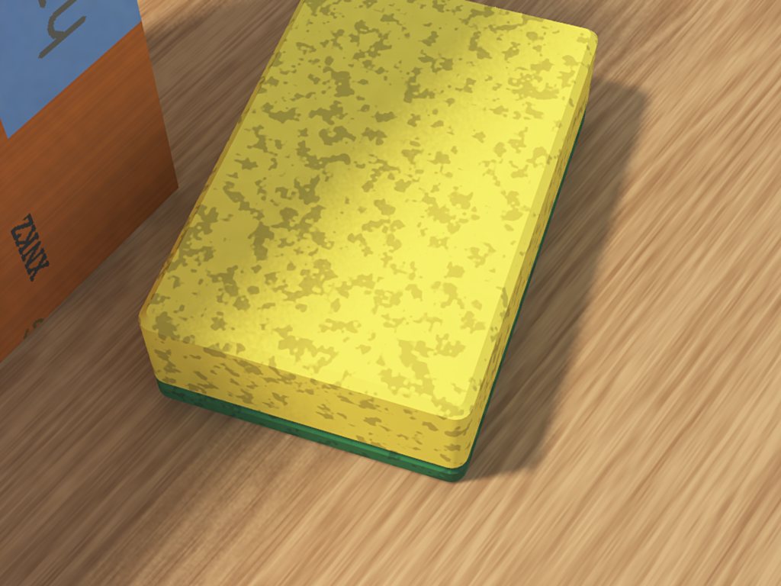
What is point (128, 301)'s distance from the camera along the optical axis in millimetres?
324

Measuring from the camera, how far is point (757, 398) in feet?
1.012

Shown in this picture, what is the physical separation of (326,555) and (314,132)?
0.095 metres

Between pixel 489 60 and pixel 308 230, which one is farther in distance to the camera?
pixel 489 60

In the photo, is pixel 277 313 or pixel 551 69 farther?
pixel 551 69

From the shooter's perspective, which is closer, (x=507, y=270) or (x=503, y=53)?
(x=507, y=270)

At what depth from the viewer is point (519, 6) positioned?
14.82 inches

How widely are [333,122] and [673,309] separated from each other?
0.301ft

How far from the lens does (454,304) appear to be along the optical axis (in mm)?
284

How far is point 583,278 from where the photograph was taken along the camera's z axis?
0.327 meters

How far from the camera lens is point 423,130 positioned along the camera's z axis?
12.22 inches

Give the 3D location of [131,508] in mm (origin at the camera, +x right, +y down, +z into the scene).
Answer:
(-56, 47, 294)

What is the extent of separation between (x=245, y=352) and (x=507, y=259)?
0.060 meters

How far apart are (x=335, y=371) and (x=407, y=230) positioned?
38 millimetres

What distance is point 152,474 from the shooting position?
0.980 feet

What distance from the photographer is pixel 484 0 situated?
378 millimetres

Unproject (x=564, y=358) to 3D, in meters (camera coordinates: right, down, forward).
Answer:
(0.040, 0.015, 0.314)
